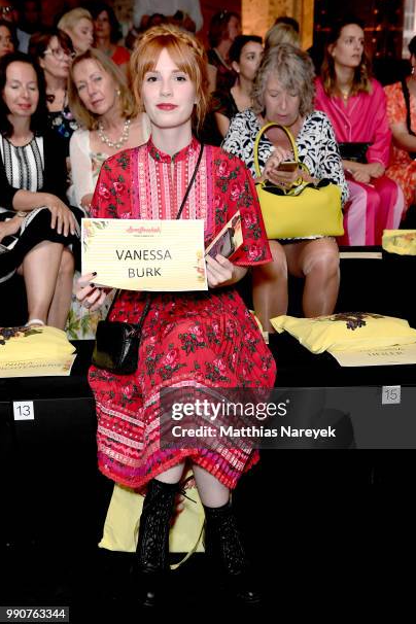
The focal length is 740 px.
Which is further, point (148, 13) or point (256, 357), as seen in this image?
point (148, 13)

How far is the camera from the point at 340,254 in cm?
347

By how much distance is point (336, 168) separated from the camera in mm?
3296

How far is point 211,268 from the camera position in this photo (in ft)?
6.55

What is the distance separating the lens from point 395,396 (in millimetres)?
2230

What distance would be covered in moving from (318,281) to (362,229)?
1.02 metres

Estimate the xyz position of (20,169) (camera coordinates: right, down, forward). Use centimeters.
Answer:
(-84, -64, 332)

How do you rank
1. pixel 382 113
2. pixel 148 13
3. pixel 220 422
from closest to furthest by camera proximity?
pixel 220 422 < pixel 382 113 < pixel 148 13

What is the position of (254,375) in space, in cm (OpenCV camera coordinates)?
(14, 18, 216)

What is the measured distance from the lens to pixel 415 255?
3463 millimetres

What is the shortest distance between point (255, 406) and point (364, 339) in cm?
51

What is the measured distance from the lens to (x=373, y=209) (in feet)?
13.0

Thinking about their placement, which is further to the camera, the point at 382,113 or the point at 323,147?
the point at 382,113

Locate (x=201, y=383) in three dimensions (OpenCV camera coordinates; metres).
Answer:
(-0.02, 0.18, 1.91)

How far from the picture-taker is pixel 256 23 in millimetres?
7336

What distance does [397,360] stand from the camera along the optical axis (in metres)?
2.31

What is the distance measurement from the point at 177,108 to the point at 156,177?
0.21 metres

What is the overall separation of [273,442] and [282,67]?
1.73 m

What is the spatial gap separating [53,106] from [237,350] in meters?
2.58

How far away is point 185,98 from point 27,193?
1.33 metres

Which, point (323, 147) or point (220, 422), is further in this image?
point (323, 147)

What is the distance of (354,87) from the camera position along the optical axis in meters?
4.21

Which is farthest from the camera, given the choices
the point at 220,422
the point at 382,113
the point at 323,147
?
the point at 382,113
